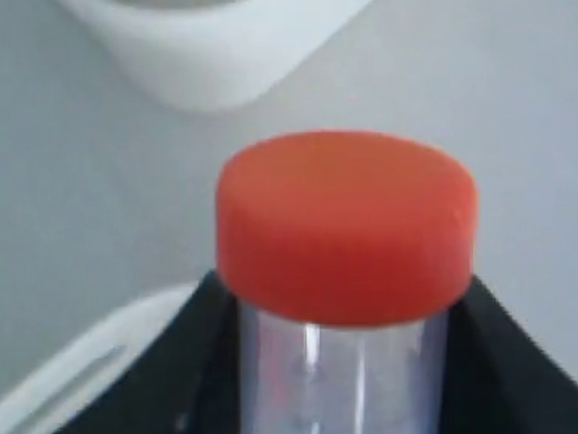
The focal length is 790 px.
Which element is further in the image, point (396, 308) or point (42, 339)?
point (42, 339)

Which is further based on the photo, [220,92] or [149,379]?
[220,92]

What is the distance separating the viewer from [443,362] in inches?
3.97

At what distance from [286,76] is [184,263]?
93 millimetres

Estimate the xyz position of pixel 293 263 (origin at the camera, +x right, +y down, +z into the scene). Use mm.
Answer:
(1, 5, 94)

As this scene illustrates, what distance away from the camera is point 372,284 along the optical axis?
9.3 centimetres

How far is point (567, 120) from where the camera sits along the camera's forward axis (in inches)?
13.83

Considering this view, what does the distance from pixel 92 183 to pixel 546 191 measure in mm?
197

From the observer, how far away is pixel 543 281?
0.341 meters

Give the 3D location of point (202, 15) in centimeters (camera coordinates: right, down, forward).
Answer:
(-2.4, -5.5, 21.5)

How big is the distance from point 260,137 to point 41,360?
4.94 inches

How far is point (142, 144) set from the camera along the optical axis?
1.148 feet

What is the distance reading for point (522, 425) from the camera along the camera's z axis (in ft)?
0.250

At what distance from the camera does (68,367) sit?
0.217 meters

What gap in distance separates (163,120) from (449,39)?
0.441 feet

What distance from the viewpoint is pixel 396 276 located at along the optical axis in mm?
93

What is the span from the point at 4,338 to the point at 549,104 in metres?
0.252

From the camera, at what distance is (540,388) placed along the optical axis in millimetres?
83

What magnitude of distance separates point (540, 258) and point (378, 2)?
0.136 metres

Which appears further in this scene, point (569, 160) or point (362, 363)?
point (569, 160)

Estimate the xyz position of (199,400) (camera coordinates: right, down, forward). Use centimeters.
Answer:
(-0.9, 1.8, 8.3)
